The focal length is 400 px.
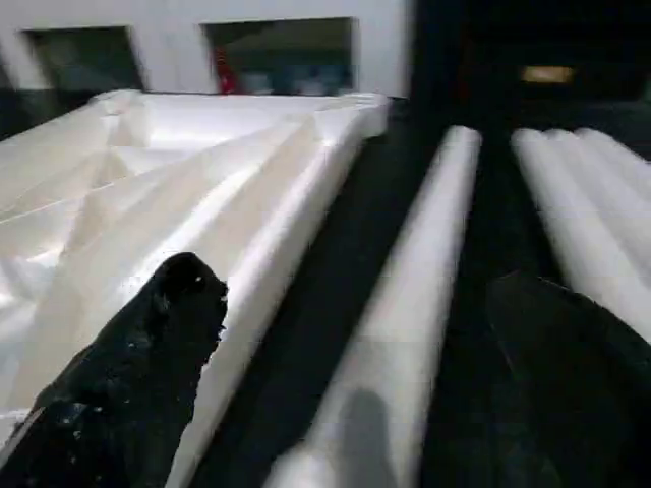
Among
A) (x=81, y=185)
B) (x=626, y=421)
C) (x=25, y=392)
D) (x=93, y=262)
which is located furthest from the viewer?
(x=81, y=185)

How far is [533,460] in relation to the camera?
180 millimetres

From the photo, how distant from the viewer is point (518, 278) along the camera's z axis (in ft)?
0.29

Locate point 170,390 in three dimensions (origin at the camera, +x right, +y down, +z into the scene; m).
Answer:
(-0.028, 0.026, 0.073)

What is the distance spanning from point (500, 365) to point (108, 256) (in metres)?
0.27

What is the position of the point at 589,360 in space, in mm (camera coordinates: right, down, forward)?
(45, 19, 67)

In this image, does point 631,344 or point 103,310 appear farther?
point 103,310

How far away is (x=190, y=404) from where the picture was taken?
8.1 centimetres

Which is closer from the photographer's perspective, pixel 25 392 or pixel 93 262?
pixel 25 392

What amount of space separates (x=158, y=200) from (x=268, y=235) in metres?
0.13

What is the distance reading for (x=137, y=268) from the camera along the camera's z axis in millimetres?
288

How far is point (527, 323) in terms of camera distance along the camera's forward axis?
8.3cm

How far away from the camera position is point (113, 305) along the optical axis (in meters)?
0.26

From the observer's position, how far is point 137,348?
0.07 meters

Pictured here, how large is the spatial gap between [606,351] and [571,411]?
0.046 ft

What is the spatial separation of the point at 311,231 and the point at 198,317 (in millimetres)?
251

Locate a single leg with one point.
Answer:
(406, 306)

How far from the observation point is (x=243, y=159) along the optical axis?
431mm
